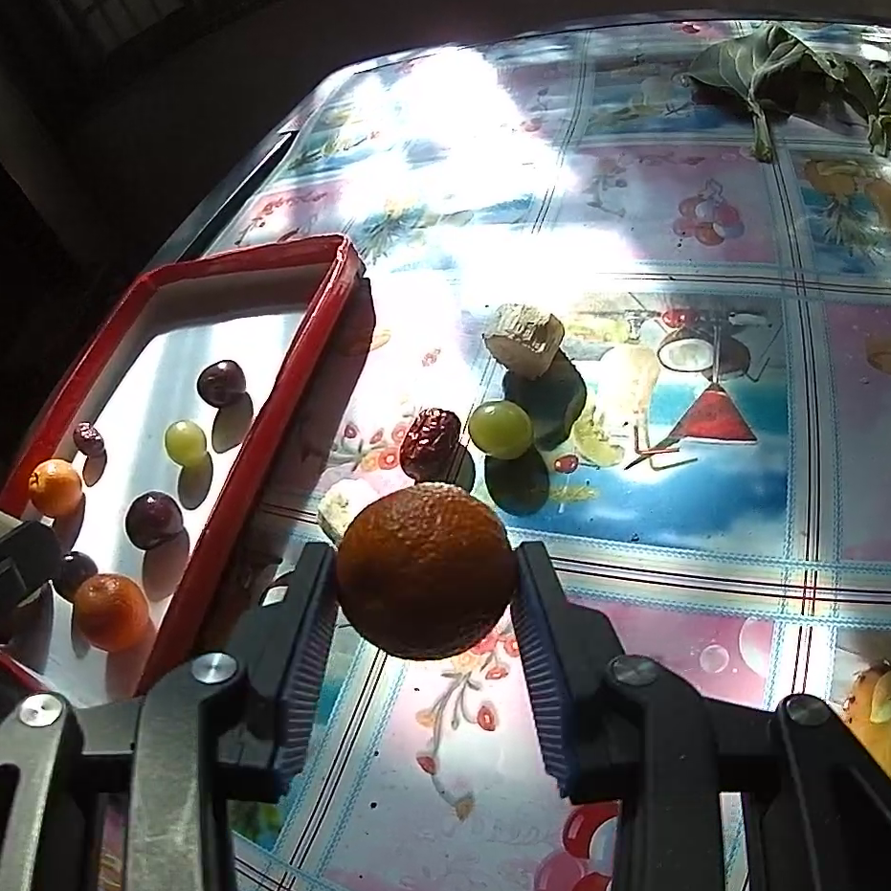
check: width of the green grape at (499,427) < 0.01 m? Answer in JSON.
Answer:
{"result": false}
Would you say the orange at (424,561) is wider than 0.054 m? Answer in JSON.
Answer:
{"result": false}
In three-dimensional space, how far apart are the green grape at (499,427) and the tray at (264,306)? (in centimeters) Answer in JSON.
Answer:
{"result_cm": 20.8}
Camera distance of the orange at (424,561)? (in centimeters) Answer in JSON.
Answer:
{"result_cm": 10.3}
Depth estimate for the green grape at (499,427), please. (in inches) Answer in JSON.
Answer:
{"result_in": 8.9}
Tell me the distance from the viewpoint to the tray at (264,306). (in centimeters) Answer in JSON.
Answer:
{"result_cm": 36.9}
